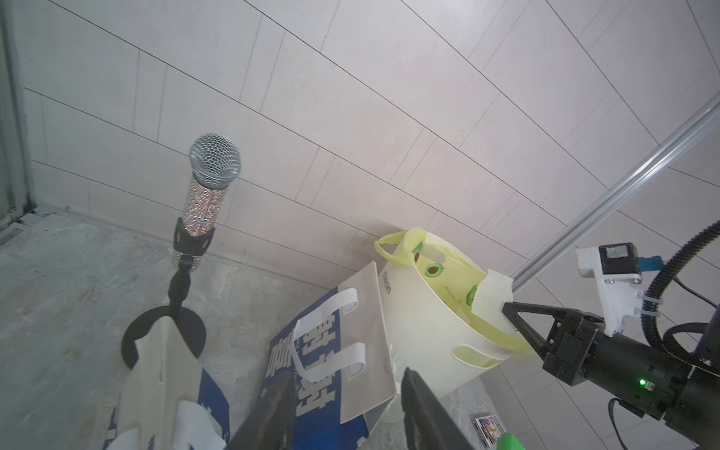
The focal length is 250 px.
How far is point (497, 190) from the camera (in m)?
0.620
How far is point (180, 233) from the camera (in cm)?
32.5
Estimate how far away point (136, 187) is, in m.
0.507
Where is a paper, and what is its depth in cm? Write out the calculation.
Pixel: (493, 294)
Endpoints: (490, 323), (510, 278)
Size in pixels = sqrt((510 - 490)^2 + (323 - 278)^2) = 49 px
True size: about 7.3 cm
Depth = focal length * true size / size in pixels = 250 * 7.3 / 49 = 37.2 cm
